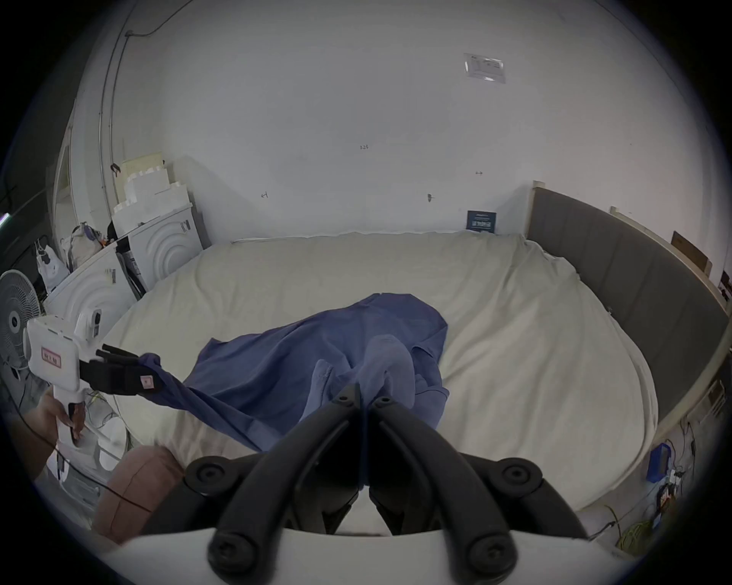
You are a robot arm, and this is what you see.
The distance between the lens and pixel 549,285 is 549 mm.
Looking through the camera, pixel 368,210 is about 1156 mm away.
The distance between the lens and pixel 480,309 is 511 mm.
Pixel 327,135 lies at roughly 948 mm from the camera.
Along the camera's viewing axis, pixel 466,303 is 537 mm out.
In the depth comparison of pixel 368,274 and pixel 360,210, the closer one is pixel 368,274.
